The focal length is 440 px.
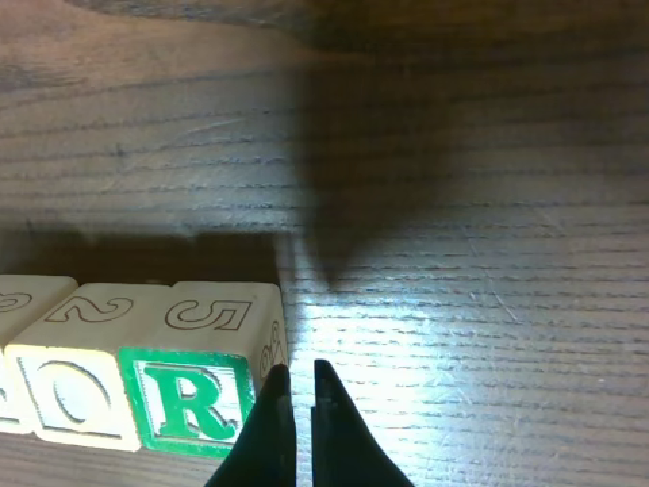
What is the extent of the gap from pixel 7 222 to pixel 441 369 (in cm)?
12.6

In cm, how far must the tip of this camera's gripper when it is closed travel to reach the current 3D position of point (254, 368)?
1.2

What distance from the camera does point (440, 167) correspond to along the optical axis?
0.10 m

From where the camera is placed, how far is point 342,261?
0.355ft

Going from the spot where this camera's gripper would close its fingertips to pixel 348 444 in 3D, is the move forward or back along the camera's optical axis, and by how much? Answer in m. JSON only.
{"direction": "back", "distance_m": 0.032}

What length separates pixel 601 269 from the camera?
101mm

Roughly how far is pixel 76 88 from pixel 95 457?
128mm

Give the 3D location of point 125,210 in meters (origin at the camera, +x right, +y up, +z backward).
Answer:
(-0.052, 0.009, -0.111)

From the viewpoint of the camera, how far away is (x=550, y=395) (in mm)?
115

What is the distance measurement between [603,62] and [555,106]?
0.034 feet

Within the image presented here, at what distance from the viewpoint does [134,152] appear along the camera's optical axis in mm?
104

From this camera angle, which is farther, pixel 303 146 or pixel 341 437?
pixel 303 146

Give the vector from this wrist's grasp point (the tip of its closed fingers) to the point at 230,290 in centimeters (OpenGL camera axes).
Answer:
(-1.6, 2.3, -1.6)

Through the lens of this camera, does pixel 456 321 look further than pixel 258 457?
Yes

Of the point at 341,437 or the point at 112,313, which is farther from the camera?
the point at 112,313

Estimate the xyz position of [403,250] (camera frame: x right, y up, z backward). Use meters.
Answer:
(0.018, -0.002, -0.105)

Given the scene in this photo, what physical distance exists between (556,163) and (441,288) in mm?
37

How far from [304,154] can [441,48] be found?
3.5 cm

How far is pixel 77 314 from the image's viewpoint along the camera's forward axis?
0.10m

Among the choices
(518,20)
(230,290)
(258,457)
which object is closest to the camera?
(258,457)

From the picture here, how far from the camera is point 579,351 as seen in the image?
0.11 meters

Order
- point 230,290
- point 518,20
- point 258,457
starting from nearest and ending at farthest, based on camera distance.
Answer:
1. point 258,457
2. point 518,20
3. point 230,290

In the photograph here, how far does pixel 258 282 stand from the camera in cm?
11.4

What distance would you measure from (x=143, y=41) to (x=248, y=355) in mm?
72

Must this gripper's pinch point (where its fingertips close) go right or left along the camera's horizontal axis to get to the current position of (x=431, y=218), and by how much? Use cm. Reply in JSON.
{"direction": "right", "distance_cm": 3.2}

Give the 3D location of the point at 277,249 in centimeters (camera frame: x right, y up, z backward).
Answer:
(-1.2, -0.1, -10.9)

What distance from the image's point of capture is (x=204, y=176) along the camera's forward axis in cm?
10.4
